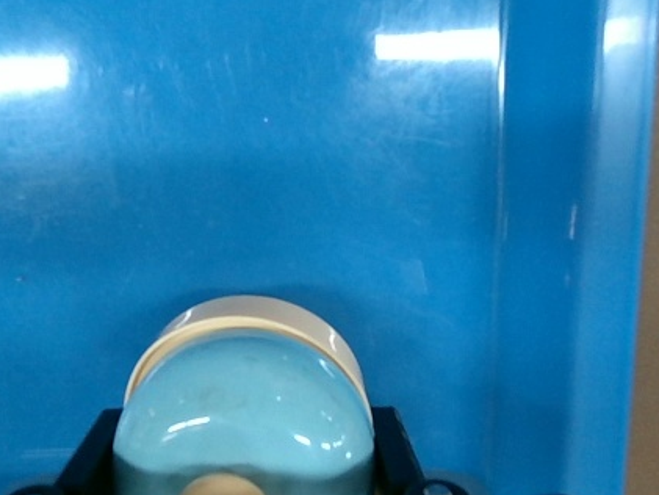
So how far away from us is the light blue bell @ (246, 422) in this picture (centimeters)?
Approximately 11.9 centimeters.
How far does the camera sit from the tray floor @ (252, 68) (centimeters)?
15.6 centimeters or so.
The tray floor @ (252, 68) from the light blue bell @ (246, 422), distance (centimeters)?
I'd say 8.9 centimeters.
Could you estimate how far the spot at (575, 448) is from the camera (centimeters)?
Roughly 15.0 centimeters.
